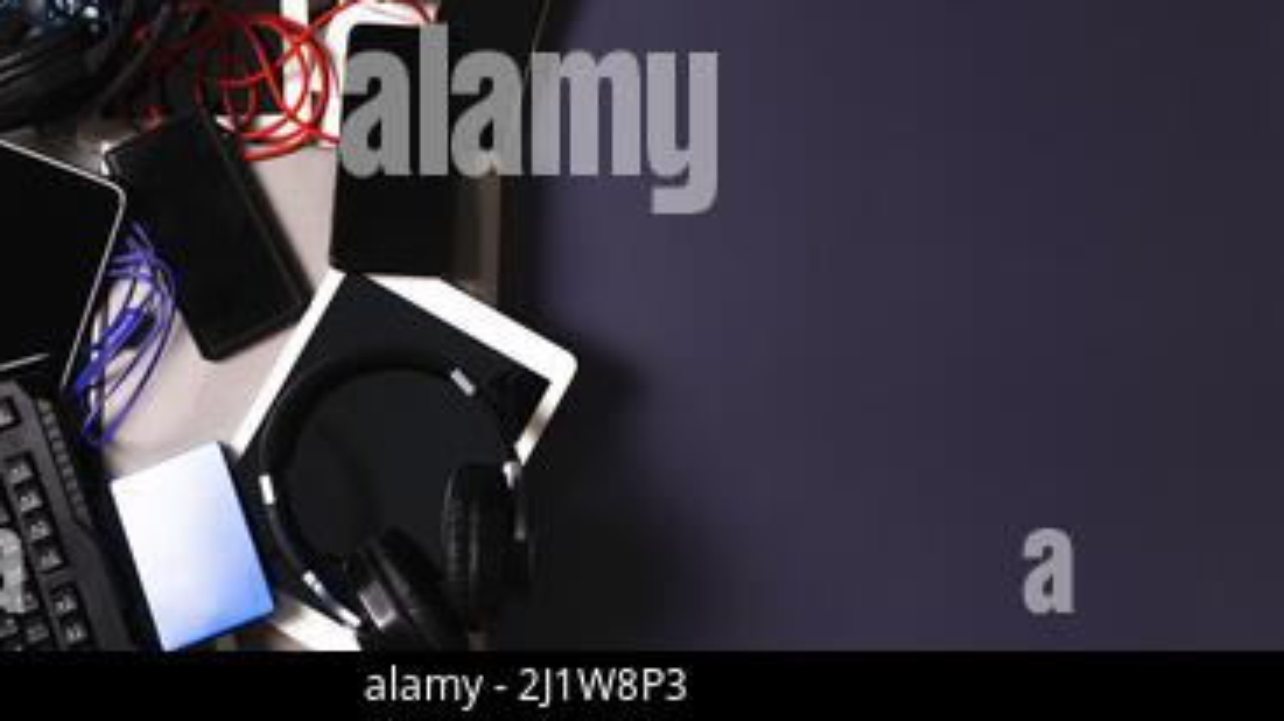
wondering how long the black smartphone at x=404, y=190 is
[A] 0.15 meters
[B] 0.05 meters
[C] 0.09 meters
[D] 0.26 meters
[A] 0.15 meters
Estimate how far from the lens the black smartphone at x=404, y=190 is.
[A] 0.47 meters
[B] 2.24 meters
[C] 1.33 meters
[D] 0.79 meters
[C] 1.33 meters
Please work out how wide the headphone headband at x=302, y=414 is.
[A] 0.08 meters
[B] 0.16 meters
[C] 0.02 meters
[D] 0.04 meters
[B] 0.16 meters
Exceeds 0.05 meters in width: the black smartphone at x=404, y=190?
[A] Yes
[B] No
[A] Yes
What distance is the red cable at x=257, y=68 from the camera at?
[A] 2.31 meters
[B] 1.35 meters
[B] 1.35 meters
